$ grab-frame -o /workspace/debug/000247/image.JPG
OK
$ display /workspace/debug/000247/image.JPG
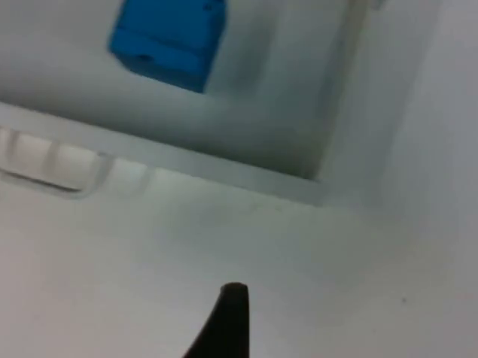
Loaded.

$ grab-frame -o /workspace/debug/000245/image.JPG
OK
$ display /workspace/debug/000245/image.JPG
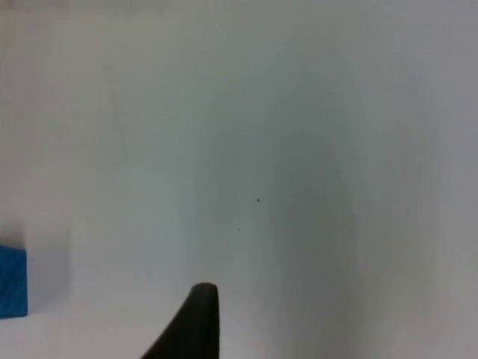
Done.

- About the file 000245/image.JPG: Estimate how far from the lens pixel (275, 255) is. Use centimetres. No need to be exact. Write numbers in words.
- Thirty-five centimetres.
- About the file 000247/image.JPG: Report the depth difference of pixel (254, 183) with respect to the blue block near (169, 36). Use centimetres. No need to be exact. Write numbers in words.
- Five centimetres.
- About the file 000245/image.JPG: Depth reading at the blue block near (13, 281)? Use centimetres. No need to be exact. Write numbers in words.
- Thirty-three centimetres.
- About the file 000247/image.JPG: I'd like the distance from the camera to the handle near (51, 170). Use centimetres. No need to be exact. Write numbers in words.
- Thirty centimetres.
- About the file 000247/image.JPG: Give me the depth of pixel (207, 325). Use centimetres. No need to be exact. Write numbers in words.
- Nine centimetres.
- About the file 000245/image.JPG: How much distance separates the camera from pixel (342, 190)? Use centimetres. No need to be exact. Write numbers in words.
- Thirty-six centimetres.
